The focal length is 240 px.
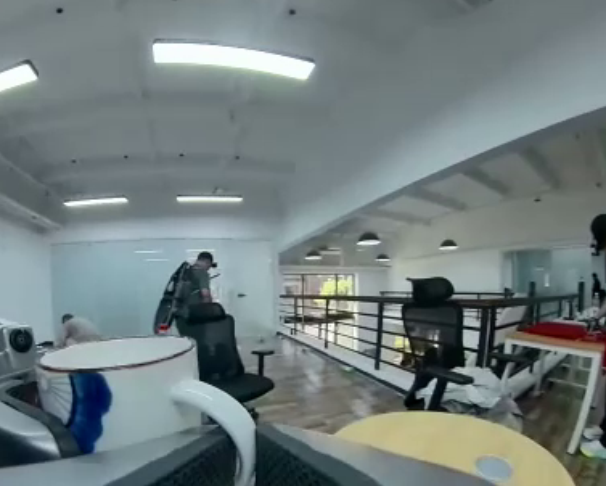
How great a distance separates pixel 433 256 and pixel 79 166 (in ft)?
26.956

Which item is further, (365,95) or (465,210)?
(465,210)

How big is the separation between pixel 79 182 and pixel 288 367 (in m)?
5.768

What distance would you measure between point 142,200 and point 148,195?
7.76 inches

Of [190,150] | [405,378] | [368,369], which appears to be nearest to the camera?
[405,378]

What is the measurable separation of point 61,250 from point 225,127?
471.6 centimetres

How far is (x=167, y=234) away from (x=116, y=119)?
2.806 metres

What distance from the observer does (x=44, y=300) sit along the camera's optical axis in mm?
3535

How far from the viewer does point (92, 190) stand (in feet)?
14.775

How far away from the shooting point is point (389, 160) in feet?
9.687

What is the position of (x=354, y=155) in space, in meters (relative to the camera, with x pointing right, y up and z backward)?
(0.739, 1.241, -3.565)

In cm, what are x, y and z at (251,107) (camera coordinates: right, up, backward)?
(-69.2, 209.7, -360.9)

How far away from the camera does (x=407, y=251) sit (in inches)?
242.65

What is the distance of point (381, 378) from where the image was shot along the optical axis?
258.9 cm

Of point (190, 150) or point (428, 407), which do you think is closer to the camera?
point (428, 407)

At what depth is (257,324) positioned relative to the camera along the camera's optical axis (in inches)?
216.50

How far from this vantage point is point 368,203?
129.59 inches

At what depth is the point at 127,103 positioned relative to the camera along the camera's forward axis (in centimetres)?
292.2

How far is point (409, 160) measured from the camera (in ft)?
8.776

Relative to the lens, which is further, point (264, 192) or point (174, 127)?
point (264, 192)

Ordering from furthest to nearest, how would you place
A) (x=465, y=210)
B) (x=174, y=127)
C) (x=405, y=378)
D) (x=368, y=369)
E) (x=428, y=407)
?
(x=465, y=210), (x=174, y=127), (x=368, y=369), (x=405, y=378), (x=428, y=407)

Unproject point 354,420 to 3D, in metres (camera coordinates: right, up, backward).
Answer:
(0.504, -1.441, -1.722)

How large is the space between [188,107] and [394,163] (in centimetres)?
296.8
